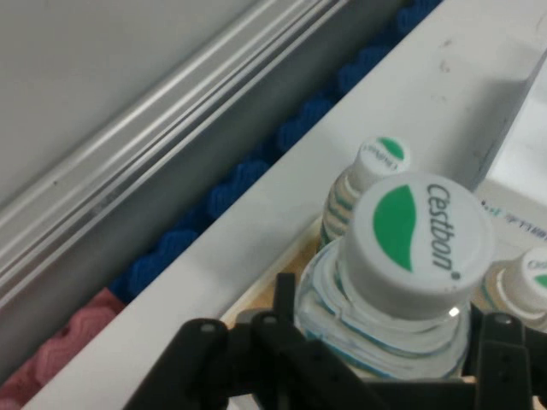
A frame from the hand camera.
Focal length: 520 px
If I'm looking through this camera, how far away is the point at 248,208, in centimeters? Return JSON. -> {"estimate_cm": 48.1}
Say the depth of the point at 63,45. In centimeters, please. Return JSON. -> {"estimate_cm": 45.4}
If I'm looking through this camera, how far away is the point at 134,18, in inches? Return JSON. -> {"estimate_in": 19.5}
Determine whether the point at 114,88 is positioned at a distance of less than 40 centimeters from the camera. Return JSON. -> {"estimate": false}
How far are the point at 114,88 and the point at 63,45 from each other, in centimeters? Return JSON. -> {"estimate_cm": 8.3}
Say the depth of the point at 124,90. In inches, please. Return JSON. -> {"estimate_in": 21.6}
